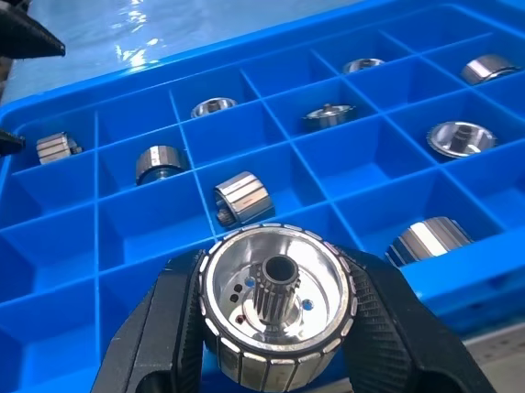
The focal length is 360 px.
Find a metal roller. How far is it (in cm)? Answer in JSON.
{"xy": [279, 302], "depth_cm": 7.3}
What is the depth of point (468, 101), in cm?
20.5
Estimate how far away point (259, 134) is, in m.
0.242
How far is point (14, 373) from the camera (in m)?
0.163
